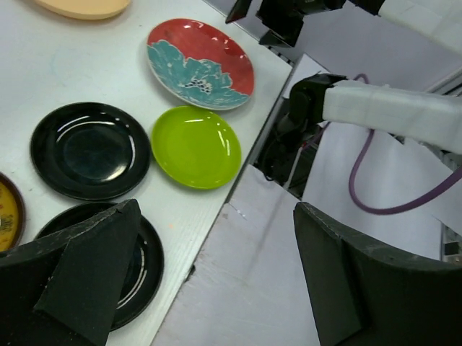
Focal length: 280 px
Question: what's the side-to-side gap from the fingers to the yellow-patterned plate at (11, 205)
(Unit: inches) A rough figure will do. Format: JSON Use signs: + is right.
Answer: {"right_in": -10}

